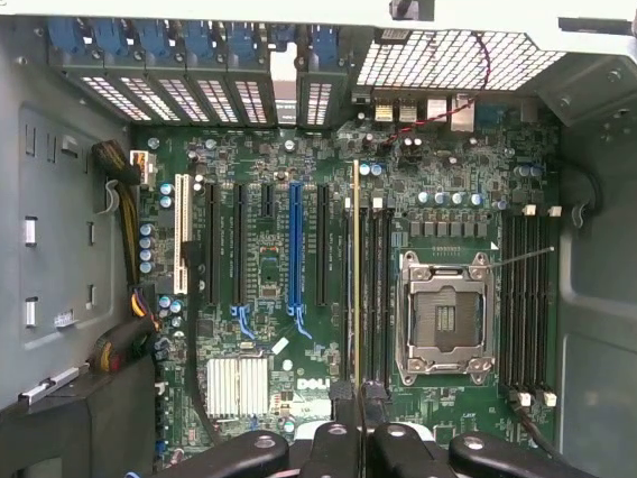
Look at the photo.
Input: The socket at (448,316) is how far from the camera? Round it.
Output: about 34 cm
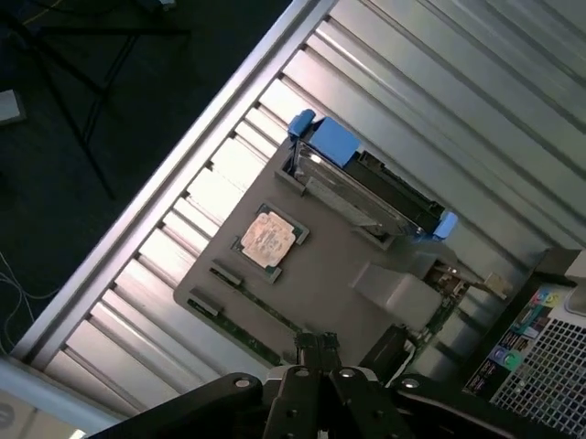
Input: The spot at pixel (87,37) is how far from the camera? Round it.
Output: about 119 cm
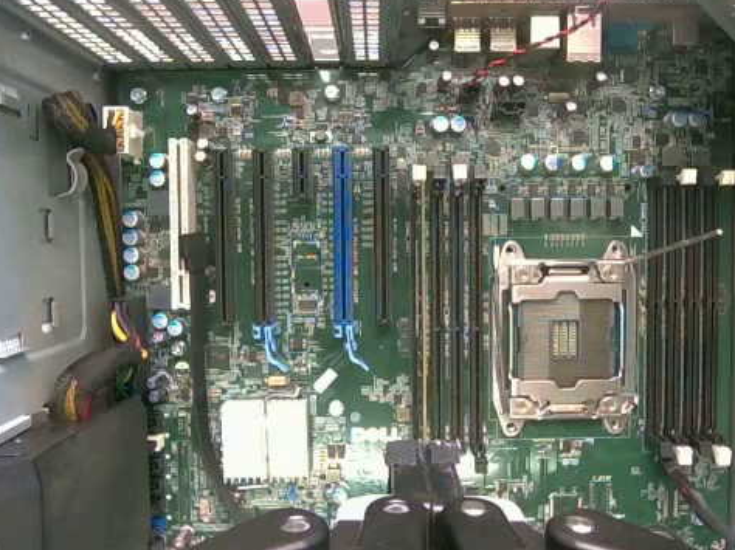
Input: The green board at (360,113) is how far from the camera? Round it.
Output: about 32 cm
